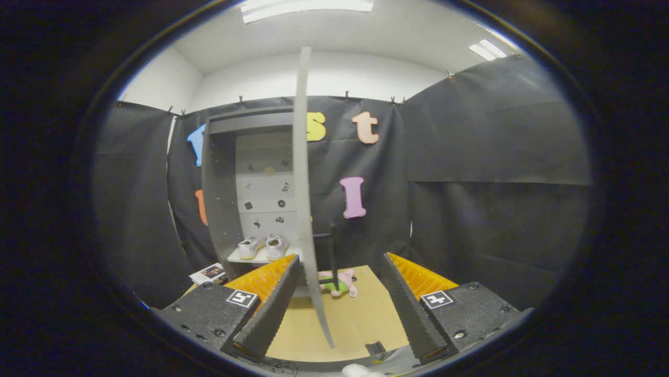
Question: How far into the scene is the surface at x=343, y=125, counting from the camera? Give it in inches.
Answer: Depth: 45.9 inches.

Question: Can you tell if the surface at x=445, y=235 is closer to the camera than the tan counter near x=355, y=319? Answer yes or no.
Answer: no

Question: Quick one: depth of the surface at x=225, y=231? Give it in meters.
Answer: It's roughly 0.587 meters from the lens.

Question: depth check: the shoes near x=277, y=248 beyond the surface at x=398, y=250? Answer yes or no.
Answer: no

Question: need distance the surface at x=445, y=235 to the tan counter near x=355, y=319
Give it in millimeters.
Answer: Estimated: 813 millimeters.

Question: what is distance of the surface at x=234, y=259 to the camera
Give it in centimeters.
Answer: Around 54.3 centimeters.

